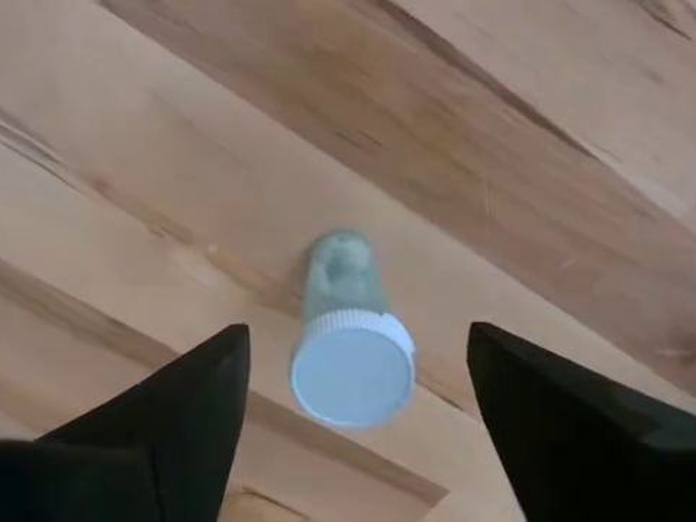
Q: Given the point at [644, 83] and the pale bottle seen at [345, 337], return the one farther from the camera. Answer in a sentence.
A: Looking at the point at [644, 83] and the pale bottle seen at [345, 337], the one further back is the point at [644, 83].
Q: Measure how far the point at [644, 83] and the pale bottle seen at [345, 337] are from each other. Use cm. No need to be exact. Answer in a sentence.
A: The distance separating the point at [644, 83] and the pale bottle seen at [345, 337] is roughly 11 centimeters.
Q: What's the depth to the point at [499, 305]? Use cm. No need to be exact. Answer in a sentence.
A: From the lens, the point at [499, 305] is about 17 centimeters away.
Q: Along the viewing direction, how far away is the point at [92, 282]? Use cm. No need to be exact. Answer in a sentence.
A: From the lens, the point at [92, 282] is about 16 centimeters away.
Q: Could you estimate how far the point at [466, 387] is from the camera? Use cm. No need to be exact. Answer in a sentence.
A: The range from the camera to the point at [466, 387] is 18 centimeters.
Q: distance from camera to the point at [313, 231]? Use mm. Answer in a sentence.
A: The depth of the point at [313, 231] is 153 millimeters.
